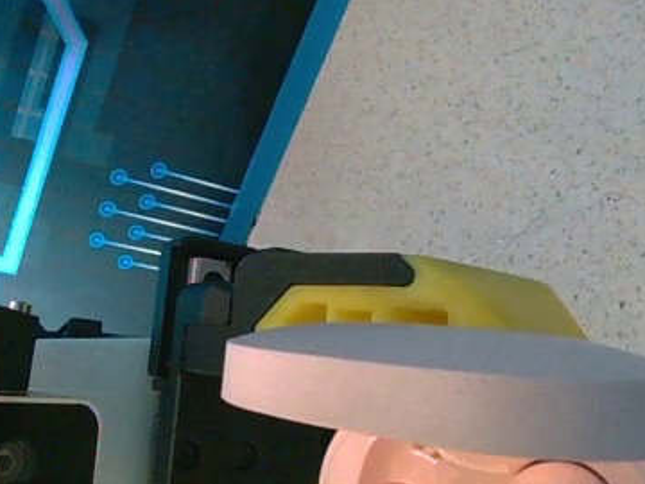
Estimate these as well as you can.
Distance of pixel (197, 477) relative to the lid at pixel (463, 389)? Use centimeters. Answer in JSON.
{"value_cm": 9.5}
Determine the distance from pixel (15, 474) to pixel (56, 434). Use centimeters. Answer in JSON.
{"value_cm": 1.0}
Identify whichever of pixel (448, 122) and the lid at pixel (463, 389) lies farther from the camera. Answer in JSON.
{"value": "pixel (448, 122)"}
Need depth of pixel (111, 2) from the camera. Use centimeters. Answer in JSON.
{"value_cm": 64.2}
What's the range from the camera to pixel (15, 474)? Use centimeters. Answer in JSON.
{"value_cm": 11.7}
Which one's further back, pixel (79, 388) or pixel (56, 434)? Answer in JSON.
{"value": "pixel (79, 388)"}
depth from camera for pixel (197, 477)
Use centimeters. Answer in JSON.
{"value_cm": 14.8}
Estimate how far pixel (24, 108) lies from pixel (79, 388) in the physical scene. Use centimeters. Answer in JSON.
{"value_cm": 56.3}
